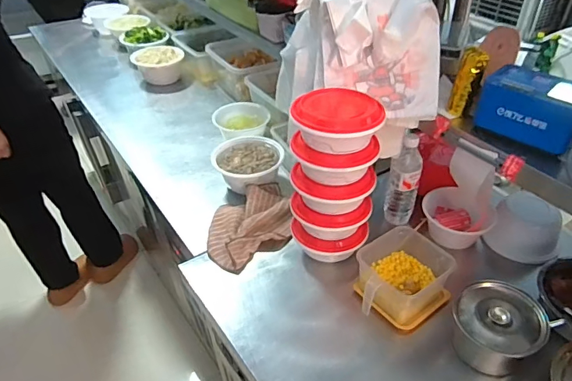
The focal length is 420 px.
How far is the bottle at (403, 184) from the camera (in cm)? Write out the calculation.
Endpoints: (412, 130), (395, 227)
True size ~ 22.5 cm
Size in pixels = sqrt((412 - 395)**2 + (227 - 130)**2) = 98 px
Depth = focal length * true size / size in pixels = 420 * 22.5 / 98 = 96.4 cm
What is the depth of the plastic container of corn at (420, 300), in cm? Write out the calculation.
Endpoints: (420, 233), (365, 314)
True size ~ 19.1 cm
Size in pixels = sqrt((420 - 365)**2 + (314 - 233)**2) = 98 px
Depth = focal length * true size / size in pixels = 420 * 19.1 / 98 = 81.9 cm
